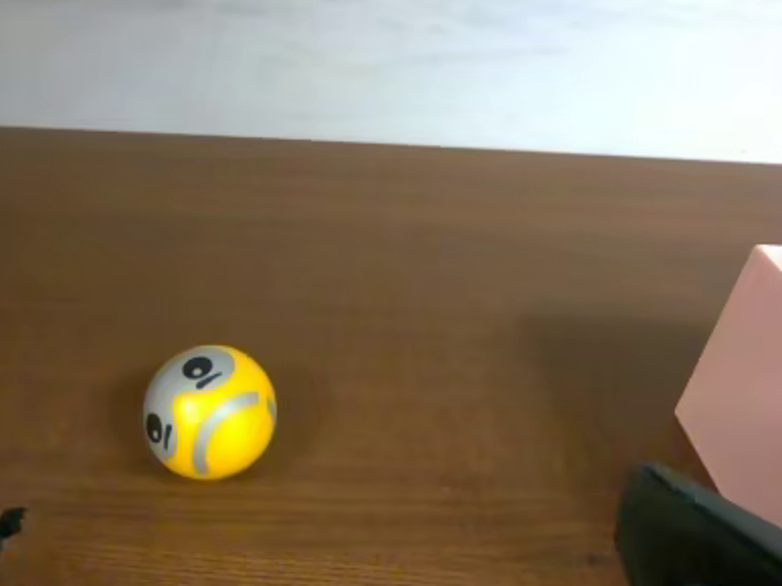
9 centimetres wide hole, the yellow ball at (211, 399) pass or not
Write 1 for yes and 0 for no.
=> 1
